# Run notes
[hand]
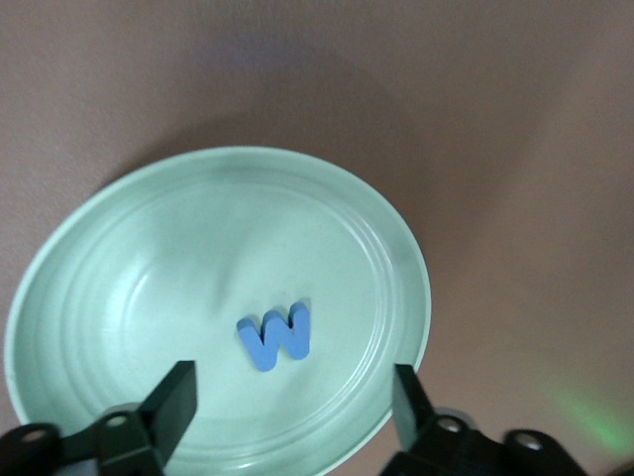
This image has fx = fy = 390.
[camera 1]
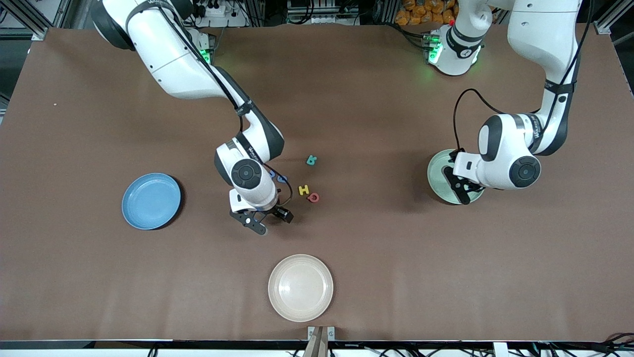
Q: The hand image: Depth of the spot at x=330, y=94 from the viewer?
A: 185 millimetres
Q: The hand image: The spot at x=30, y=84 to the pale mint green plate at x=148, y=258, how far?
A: 82 millimetres
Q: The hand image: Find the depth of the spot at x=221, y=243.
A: 187 millimetres
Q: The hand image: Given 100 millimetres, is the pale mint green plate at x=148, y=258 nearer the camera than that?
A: no
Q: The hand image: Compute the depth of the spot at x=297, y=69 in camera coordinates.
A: 177 millimetres
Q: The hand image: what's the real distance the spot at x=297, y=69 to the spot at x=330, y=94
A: 20 millimetres
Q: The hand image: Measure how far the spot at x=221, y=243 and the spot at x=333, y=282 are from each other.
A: 64 millimetres
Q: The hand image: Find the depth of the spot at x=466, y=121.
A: 212 millimetres
